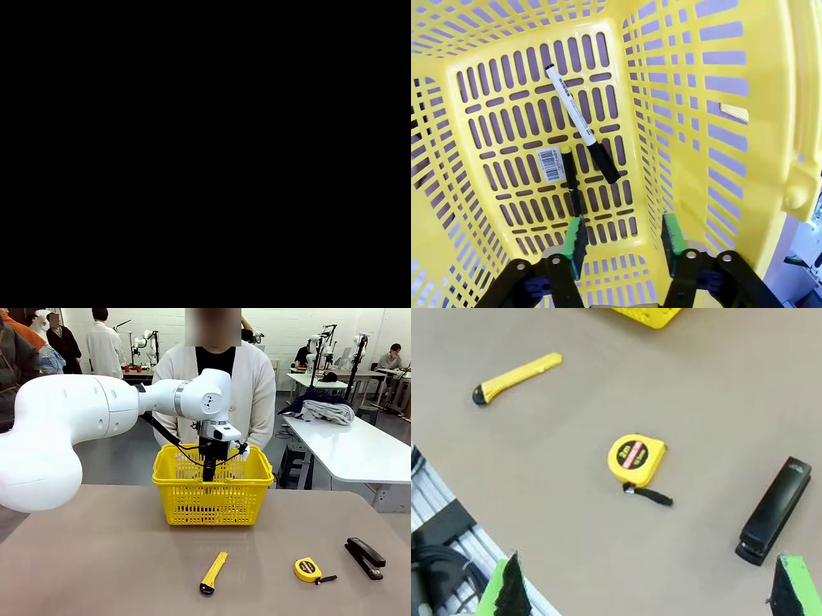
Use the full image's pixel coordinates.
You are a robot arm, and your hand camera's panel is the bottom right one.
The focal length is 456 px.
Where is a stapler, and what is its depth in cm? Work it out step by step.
Position in the image: (774, 508)
Endpoints: (744, 560), (801, 461)
Apparent size = √((801 - 744)² + (560 - 461)²) = 114 px
Real size ≈ 12.1 cm
Depth = focal length × real size / apparent size = 456 × 12.1 / 114 = 48.4 cm
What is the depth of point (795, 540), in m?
0.462
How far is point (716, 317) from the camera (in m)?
0.642
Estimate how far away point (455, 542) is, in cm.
69.8
